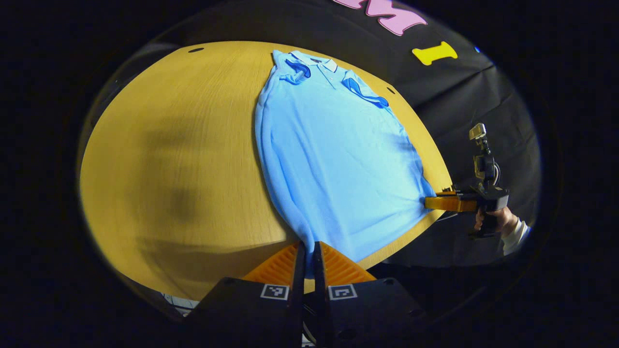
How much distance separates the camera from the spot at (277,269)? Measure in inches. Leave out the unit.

3.4

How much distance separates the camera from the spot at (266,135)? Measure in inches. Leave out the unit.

6.5

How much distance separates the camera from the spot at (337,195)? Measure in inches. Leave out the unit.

7.2

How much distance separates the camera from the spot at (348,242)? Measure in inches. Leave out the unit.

6.5

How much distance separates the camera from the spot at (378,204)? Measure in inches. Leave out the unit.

8.2

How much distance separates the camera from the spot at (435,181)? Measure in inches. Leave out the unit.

14.9

